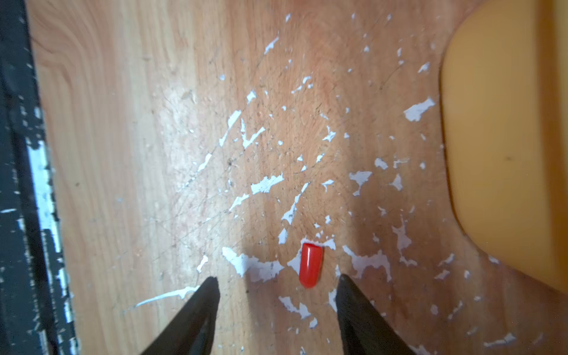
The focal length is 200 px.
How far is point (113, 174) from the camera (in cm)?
12.2
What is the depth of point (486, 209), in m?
0.100
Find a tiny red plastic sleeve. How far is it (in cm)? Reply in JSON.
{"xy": [310, 265], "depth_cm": 12.4}
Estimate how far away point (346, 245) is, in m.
0.127
